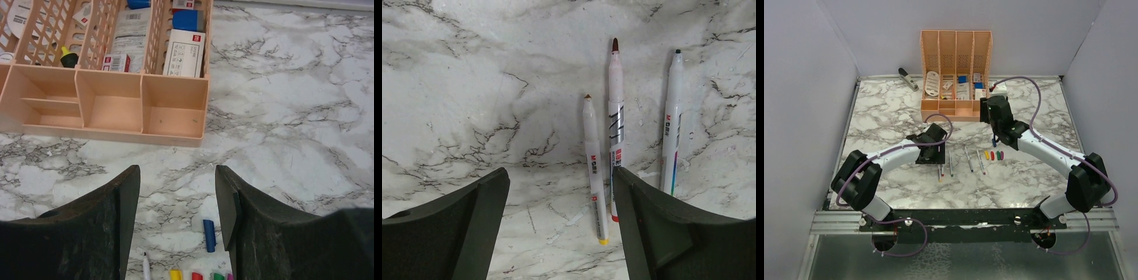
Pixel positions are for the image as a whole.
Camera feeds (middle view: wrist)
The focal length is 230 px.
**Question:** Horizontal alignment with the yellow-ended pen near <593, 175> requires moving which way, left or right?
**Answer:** right

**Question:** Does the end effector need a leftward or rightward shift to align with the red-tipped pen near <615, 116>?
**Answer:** right

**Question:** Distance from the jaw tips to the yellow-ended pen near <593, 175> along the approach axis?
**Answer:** around 0.6 centimeters

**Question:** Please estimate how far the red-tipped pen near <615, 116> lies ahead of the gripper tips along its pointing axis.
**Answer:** around 2.2 centimeters

